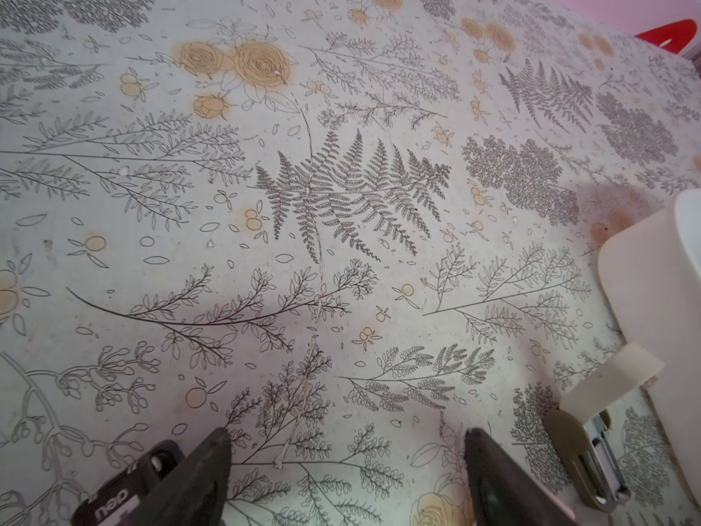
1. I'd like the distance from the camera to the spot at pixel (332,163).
about 21.5 cm
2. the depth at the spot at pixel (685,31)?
about 53.1 cm
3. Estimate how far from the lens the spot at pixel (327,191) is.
about 20.6 cm
